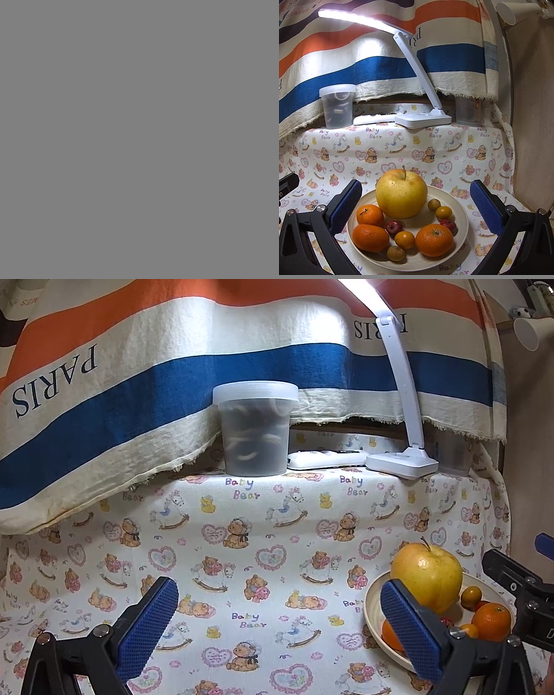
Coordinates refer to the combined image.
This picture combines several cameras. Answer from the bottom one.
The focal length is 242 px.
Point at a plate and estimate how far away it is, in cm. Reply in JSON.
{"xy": [373, 601], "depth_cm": 25.1}
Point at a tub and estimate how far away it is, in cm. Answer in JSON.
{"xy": [255, 430], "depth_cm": 25.5}
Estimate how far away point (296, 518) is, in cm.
27.4
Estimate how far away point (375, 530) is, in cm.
30.0
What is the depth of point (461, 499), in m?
0.320
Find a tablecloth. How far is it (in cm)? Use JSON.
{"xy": [278, 522], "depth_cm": 27.2}
